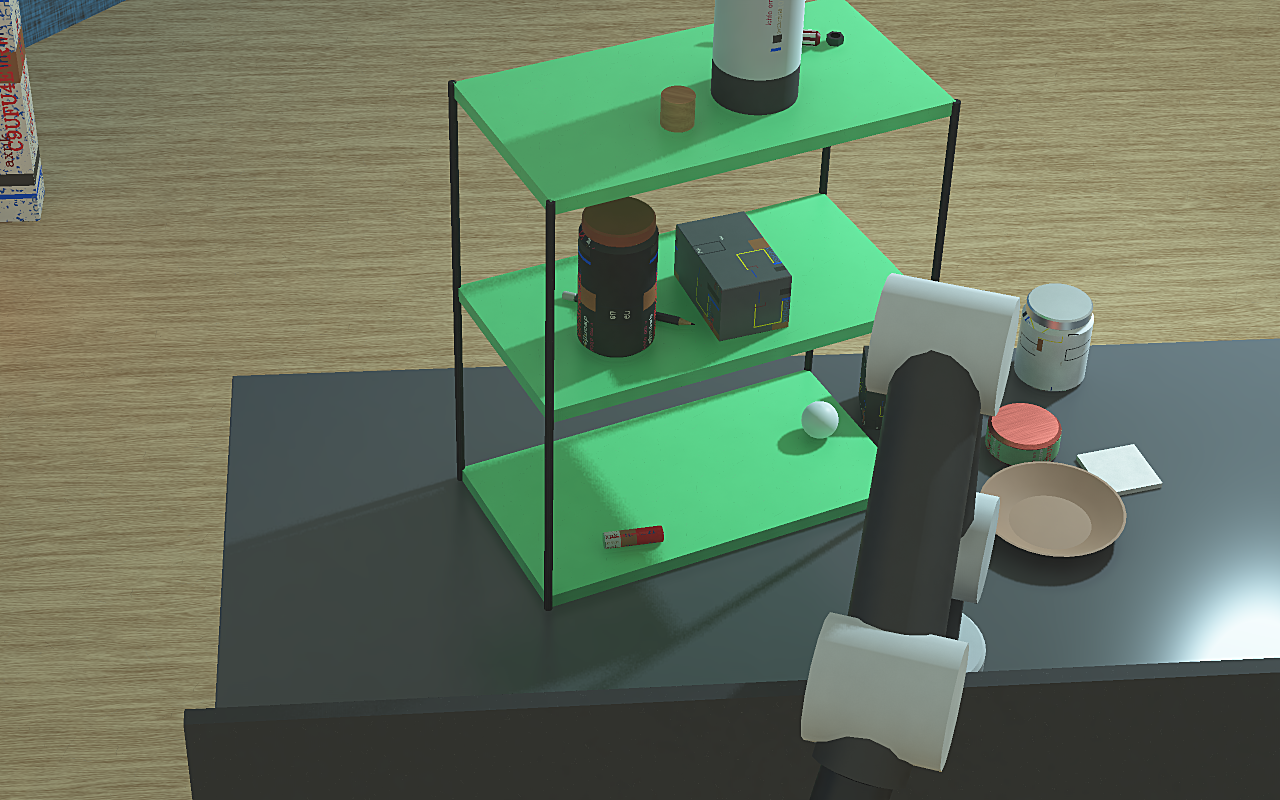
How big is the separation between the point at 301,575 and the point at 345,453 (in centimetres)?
21.1

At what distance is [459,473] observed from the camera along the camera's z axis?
2.86 meters

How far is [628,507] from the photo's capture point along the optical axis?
110.92 inches

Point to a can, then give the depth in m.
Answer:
(1023, 434), 2.908 m

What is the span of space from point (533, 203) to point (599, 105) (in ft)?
6.41

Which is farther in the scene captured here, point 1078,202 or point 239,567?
point 1078,202

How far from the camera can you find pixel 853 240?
279.7 centimetres

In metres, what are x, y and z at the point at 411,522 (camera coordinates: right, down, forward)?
(-0.253, 0.136, 2.812)

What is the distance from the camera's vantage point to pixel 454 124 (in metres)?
2.58

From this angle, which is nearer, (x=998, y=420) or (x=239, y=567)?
(x=239, y=567)

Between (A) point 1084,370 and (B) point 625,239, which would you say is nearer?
(B) point 625,239

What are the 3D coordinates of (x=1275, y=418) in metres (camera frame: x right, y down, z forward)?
(0.750, 0.022, 3.001)

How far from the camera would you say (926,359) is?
2232 mm

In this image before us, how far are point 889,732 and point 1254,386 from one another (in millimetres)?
1157

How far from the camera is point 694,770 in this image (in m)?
2.44

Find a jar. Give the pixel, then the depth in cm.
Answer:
[617, 277], 254.7 cm

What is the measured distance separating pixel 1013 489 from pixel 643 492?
0.42 metres

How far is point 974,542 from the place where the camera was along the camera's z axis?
2484 mm

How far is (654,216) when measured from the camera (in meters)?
2.55
